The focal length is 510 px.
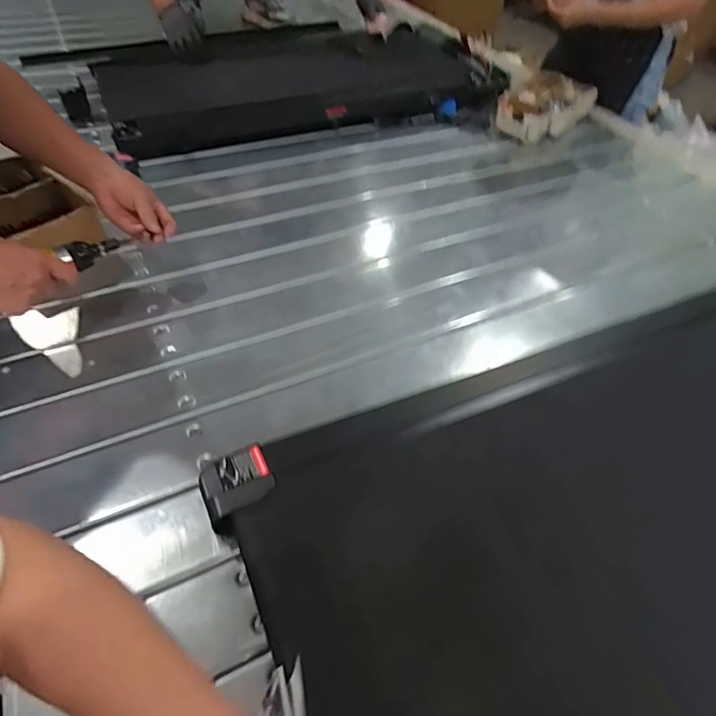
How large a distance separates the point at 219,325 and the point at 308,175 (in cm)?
52.8

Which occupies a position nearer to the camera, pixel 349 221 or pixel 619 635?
pixel 619 635

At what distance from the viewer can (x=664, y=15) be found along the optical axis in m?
1.350

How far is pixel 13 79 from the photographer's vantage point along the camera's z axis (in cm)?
73.8

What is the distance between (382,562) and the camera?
1.704 feet

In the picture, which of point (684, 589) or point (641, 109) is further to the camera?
point (641, 109)

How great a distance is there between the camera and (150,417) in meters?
0.668

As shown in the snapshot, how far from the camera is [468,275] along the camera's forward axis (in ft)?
3.136

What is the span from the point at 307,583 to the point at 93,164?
645mm

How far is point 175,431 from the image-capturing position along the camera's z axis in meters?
0.665

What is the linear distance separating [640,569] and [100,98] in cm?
167.8

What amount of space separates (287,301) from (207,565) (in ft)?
1.470

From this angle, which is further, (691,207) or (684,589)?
(691,207)

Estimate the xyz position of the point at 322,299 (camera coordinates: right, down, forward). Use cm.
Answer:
(-6.0, -9.9, 85.9)

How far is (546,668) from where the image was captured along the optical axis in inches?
18.90

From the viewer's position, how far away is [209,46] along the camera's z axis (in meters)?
1.397

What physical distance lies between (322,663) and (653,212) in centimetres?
111.7

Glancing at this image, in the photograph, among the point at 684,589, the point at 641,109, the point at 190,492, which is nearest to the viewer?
the point at 684,589

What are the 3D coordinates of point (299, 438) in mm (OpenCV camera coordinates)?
(-67, 94, 589)

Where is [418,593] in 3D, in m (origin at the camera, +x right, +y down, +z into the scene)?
(0.062, 0.240, 0.518)

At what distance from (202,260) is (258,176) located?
0.330m

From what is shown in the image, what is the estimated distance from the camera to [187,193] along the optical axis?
3.699 feet

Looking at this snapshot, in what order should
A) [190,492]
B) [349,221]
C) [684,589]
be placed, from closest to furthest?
1. [684,589]
2. [190,492]
3. [349,221]
